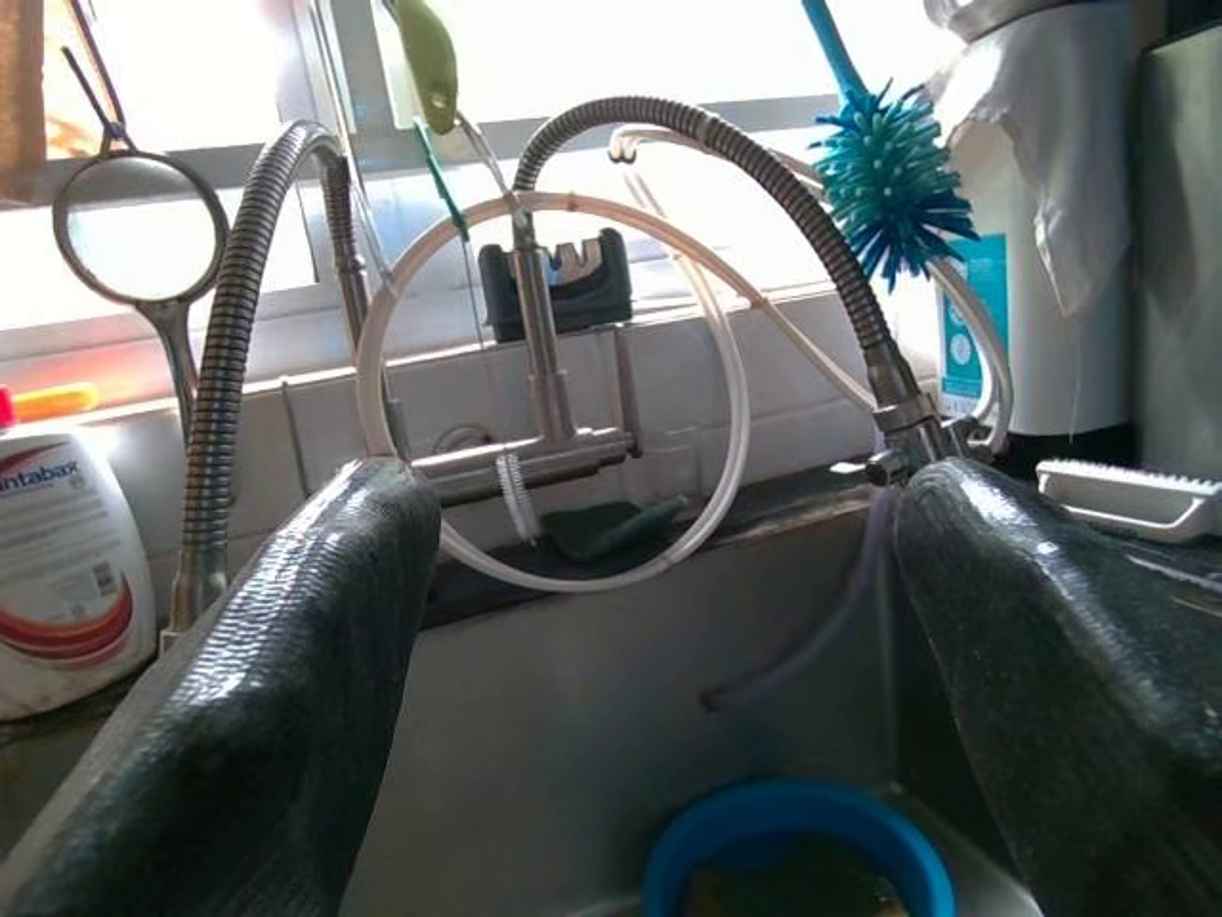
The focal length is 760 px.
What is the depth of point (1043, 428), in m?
0.433
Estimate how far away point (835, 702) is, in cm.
49.7
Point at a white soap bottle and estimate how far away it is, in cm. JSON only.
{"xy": [58, 575], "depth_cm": 35.1}
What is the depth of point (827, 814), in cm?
45.8
